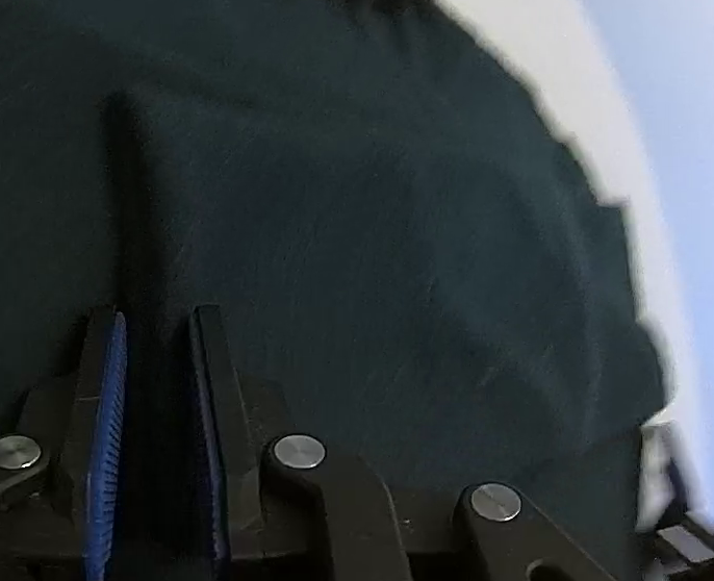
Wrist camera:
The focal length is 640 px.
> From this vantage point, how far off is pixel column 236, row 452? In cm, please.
The camera is 8.7 centimeters from pixel column 236, row 452.
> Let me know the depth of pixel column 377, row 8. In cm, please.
That's 24.8 centimeters.
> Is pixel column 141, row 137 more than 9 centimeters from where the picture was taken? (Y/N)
Y
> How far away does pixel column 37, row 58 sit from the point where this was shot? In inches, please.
Close to 4.8 inches.
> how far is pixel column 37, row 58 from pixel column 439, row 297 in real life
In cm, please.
Roughly 13.8 centimeters.
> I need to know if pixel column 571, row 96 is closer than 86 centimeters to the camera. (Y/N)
Y
